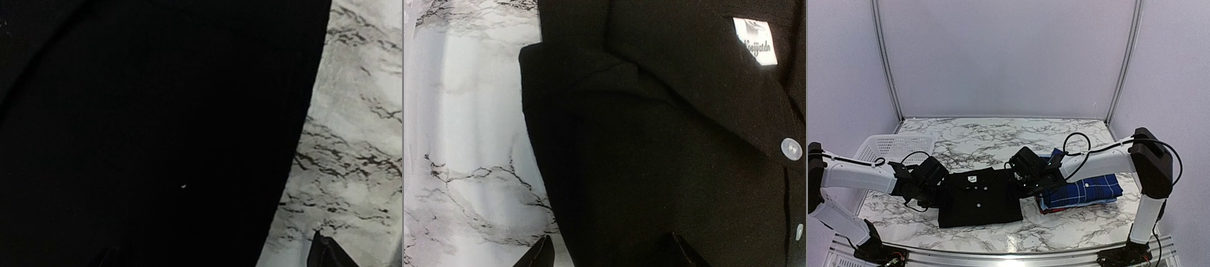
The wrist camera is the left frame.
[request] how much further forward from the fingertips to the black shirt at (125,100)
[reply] about 3.2 centimetres
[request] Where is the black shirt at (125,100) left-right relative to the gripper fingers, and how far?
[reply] 2.9 centimetres to the left
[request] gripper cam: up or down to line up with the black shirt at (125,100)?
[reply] up
